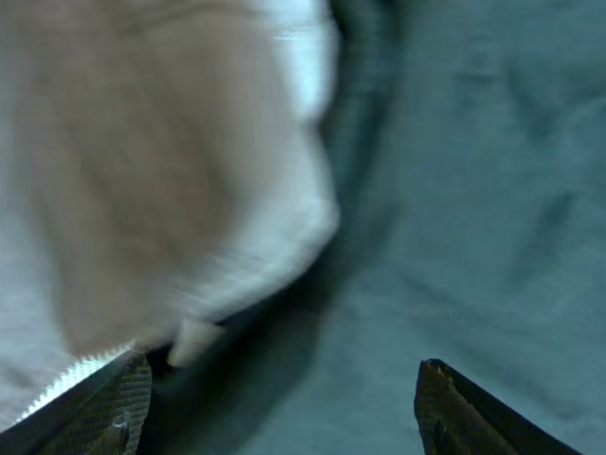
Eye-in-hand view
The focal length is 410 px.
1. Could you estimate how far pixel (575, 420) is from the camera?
~9.8 inches
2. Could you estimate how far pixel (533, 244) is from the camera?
~8.1 inches
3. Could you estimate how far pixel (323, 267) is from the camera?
~7.5 inches
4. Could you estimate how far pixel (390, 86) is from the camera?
~6.9 inches
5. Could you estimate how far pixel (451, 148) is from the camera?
~7.4 inches
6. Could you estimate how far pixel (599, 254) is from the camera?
~8.4 inches
